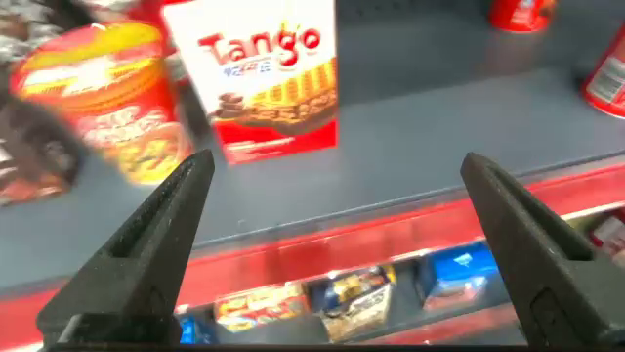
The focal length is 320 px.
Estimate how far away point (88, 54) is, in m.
0.216
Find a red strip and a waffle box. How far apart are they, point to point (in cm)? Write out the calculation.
Red strip: pixel (439, 226), depth ≈ 25.0 cm
Waffle box: pixel (257, 45), depth ≈ 20.5 cm
Offset across the image ≈ 18.4 cm
Depth offset = 25.0 − 20.5 = 4.5 cm
Distance = √(offset across the image² + depth offset²) = √(18.4² + 4.5²) = 18.9 cm
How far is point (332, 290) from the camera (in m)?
0.474
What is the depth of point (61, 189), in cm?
27.2
